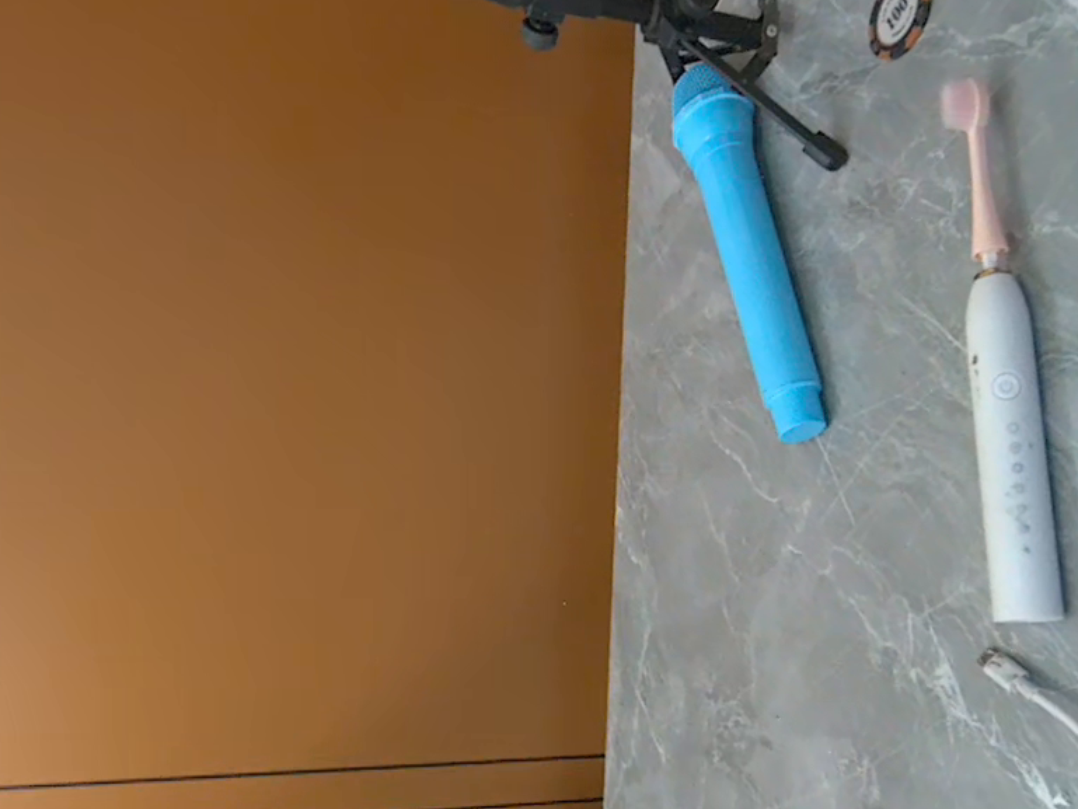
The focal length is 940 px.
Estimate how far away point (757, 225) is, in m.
0.540
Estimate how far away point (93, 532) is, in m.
0.682
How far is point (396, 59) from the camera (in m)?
0.736
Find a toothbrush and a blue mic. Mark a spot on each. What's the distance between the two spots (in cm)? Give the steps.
Toothbrush: at (994, 317), depth ≈ 38.6 cm
Blue mic: at (714, 118), depth ≈ 55.7 cm
Offset across the image ≈ 16.0 cm
Depth offset = 55.7 - 38.6 = 17.1 cm
Total distance = √(offset across the image² + depth offset²) = √(16.0² + 17.1²) = 23.4 cm
